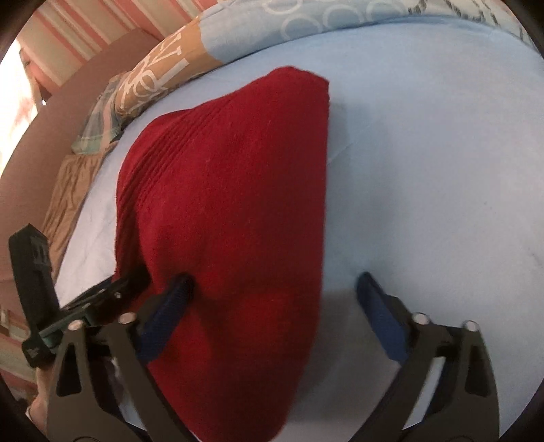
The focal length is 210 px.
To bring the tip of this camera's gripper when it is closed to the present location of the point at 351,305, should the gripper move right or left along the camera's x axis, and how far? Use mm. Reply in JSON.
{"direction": "right", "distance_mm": 44}

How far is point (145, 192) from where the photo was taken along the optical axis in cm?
13.4

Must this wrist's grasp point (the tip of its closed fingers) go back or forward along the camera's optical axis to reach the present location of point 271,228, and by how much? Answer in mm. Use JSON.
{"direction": "back", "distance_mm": 24}

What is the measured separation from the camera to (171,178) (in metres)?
0.126

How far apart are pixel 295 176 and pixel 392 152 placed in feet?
0.276

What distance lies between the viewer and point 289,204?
0.109m

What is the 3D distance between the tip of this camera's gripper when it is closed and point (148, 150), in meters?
0.135

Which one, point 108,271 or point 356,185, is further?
point 108,271

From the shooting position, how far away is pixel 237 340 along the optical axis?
0.097 metres

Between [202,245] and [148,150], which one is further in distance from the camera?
[148,150]

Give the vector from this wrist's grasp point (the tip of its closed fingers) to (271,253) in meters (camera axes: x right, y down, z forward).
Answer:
(-0.001, -0.019, -0.026)

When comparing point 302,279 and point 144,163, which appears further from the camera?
point 144,163

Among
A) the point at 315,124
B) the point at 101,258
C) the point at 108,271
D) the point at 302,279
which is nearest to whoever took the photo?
the point at 302,279

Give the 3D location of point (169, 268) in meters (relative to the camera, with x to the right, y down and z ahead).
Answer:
(-0.062, 0.031, 0.114)

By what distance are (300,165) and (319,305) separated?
0.257 feet

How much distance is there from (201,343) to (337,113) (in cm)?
21.6

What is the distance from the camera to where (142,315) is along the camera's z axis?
6.8cm

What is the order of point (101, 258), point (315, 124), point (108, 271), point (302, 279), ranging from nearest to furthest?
point (302, 279), point (315, 124), point (108, 271), point (101, 258)

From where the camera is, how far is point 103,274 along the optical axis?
24.6 centimetres

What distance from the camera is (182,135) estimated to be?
0.441 feet

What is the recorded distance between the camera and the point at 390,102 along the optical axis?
0.155 metres

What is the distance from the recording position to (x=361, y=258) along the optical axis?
0.369 feet

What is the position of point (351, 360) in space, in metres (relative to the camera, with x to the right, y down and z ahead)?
(0.043, 0.079, 0.090)

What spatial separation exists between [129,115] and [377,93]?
3.151 feet

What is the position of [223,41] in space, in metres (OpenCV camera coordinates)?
(-0.121, -0.440, 0.375)

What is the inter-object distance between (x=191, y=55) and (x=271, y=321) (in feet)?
2.061
